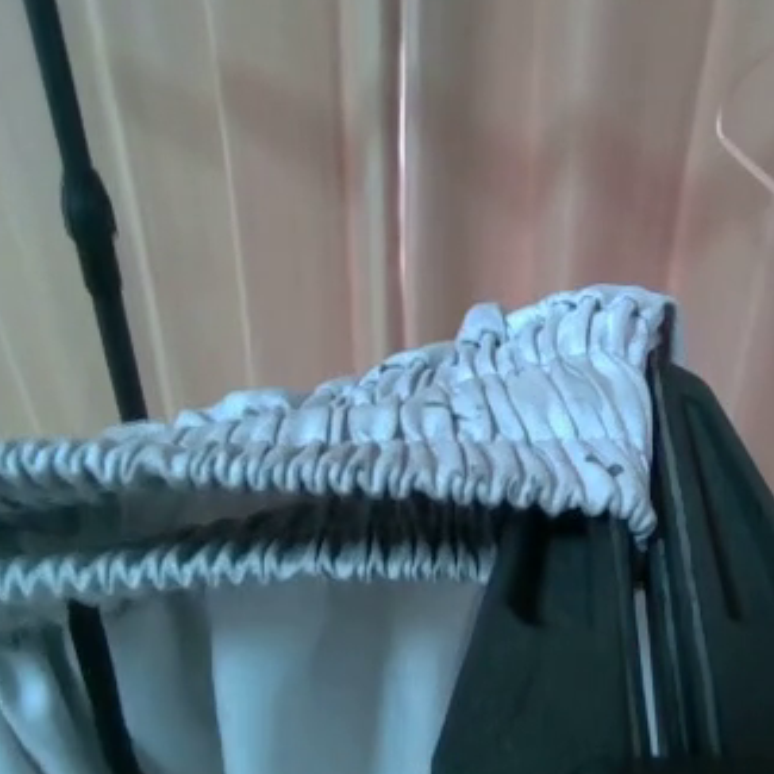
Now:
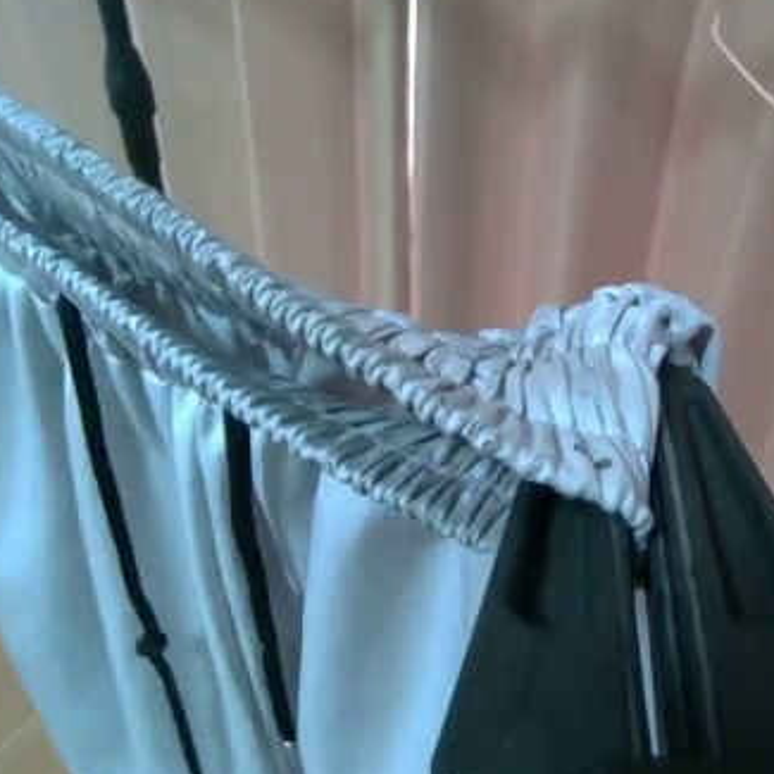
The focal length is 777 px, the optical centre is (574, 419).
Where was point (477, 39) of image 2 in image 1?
[466, 147]
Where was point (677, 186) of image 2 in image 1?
[685, 287]
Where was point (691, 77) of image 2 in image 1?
[694, 174]
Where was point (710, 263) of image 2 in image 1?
[725, 366]
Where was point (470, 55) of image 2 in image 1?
[460, 164]
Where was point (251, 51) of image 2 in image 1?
[235, 170]
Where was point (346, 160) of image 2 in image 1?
[335, 275]
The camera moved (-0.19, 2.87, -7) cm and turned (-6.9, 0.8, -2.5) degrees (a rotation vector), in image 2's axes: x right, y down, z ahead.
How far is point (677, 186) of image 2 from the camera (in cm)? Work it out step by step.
Match in image 1: (685, 287)
Lens distortion: small
Corrected for the turn = (685, 287) rotated by (6.9, -0.8, 2.5) degrees = (685, 194)
Parallax in x = 685 - 677 = 8 px, too small to triangulate
Depth ≈ 79.8 cm
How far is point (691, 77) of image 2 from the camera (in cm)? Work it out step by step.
Match in image 1: (694, 174)
Lens distortion: small
Corrected for the turn = (694, 174) rotated by (6.9, -0.8, 2.5) degrees = (701, 73)
Parallax in x = 701 - 691 = 10 px
Pixels from centre = 701 - 574 = 127 px
Depth = (focal length × move right - pixels from centre × move ahead) / parallax = (777 × (-0.19) - 127 × (-7)) / 10 = (-147.63 - (-889)) / 10 = 741.37 / 10 = 74.1 cm
